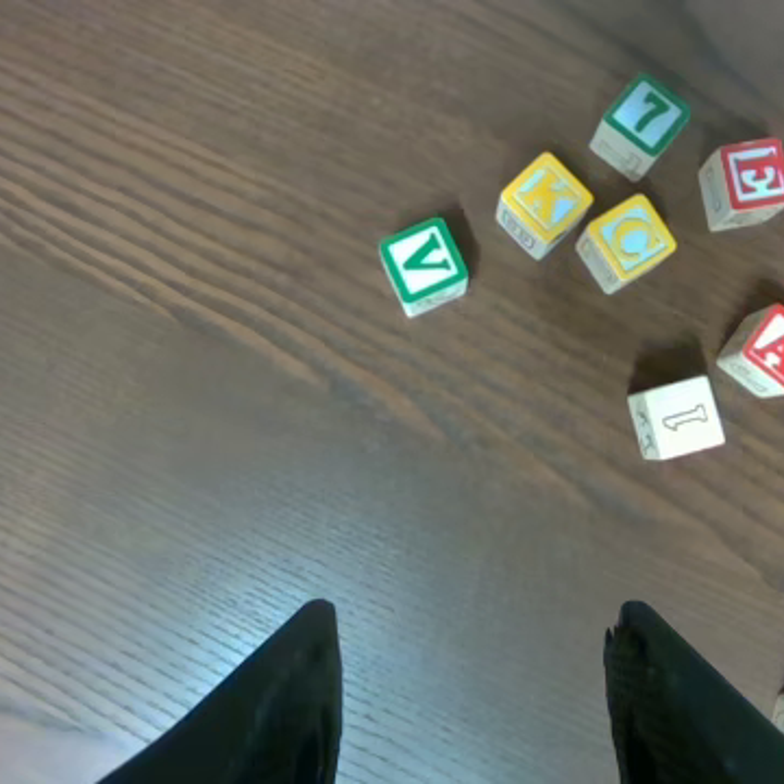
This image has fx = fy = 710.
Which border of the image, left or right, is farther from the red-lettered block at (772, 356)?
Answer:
Left.
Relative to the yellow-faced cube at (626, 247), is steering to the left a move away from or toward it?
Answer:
Away from.
